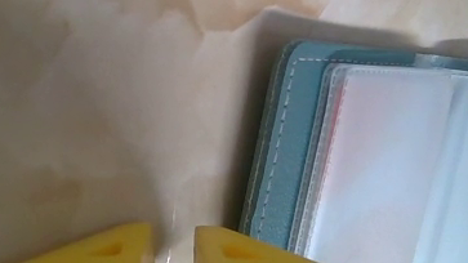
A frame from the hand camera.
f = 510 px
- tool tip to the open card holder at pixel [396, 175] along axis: 3.4 centimeters
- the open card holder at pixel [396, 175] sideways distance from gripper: right 5.7 centimeters
